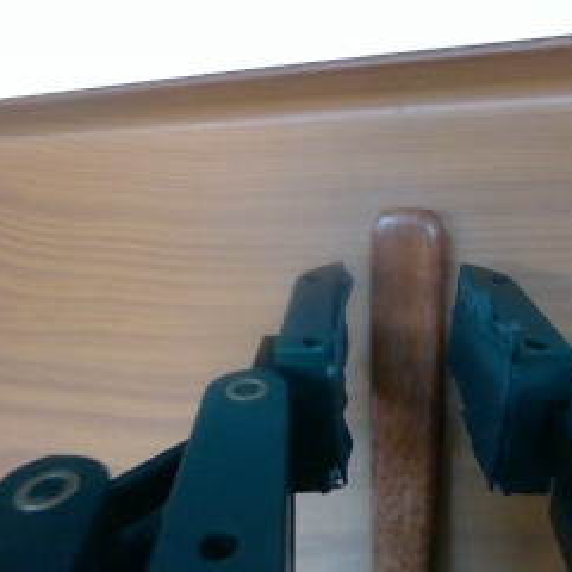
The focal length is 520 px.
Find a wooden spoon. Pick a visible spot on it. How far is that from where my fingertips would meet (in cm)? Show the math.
Where the fingertips would meet: pixel (390, 315), depth ≈ 11.2 cm
Wooden spoon: pixel (411, 358), depth ≈ 11.0 cm
Ahead = object depth - fingertip depth = 11.0 - 11.2 = -0.2 cm
Right of the fingertips ≈ 0.4 cm
Down from the fingertips ≈ 0.9 cm
Distance = √(ahead² + right² + down²) = √((-0.2)² + 0.4² + 0.9²) = 1.0 cm
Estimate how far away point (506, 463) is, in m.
0.08
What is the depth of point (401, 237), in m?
0.12
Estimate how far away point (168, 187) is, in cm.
15.1
